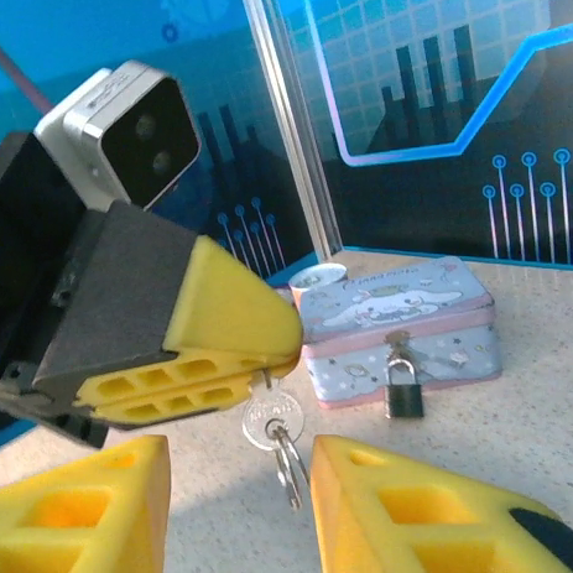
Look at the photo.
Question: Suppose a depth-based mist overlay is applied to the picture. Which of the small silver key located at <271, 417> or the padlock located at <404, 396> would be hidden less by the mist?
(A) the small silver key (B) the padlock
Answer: (A)

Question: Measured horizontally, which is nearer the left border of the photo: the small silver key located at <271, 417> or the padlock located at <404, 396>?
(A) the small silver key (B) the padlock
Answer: (A)

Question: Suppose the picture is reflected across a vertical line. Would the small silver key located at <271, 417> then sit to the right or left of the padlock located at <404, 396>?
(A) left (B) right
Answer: (B)

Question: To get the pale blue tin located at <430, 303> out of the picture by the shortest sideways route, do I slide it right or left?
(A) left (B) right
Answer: (B)

